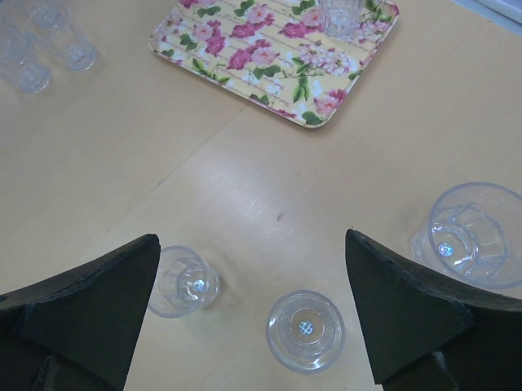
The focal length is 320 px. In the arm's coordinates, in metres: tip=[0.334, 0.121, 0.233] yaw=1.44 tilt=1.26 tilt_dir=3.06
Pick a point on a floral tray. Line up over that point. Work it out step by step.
Floral tray: at (265, 50)
Where the gripper would land: (286, 288)
Offset right in the image ≈ -0.016 m
Offset up in the image ≈ 0.312 m
Image right, in the arm's axes = (cos(yaw), sin(yaw)) = (cos(1.44), sin(1.44)) = (0.130, 0.991)
Image up, in the arm's axes = (-sin(yaw), cos(yaw)) = (-0.991, 0.130)
Move = offset right × image right + offset up × image up = -0.016 × (0.130, 0.991) + 0.312 × (-0.991, 0.130) = (-0.311, 0.025) m
New position = tip + move = (0.334, 0.121) + (-0.311, 0.025) = (0.023, 0.146) m
Distance to move = √((-0.311)² + 0.025²) = 0.312 m
Lined up already (within 0.02 m)? 0.312 ≥ 0.02, so no
